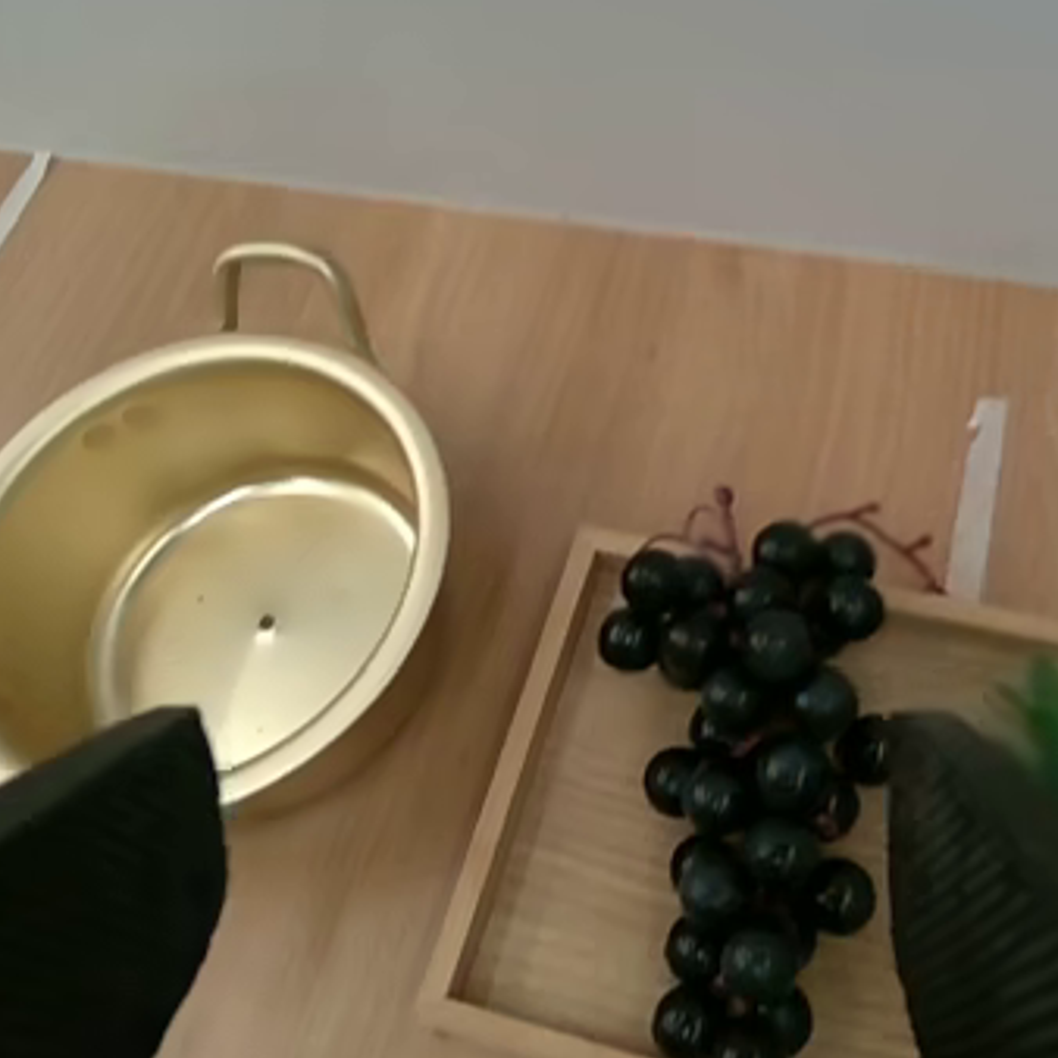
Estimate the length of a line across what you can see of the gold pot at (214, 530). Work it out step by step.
Real span ≈ 15.8 cm
Opposite edges: (54, 405), (362, 759)
Span in pixels = √((362 − 54)² + (759 − 405)²) = 469 px
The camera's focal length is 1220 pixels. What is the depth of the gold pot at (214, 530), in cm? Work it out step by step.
Depth = focal length × real span / span in pixels = 1220 × 15.8 / 469 = 41.1 cm
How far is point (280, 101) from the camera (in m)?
0.497
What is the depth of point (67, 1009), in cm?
8.8
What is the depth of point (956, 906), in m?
0.095
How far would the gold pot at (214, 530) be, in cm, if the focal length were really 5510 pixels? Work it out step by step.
Depth = focal length × real span / span in pixels = 5510 × 15.8 / 469 = 185.6 cm
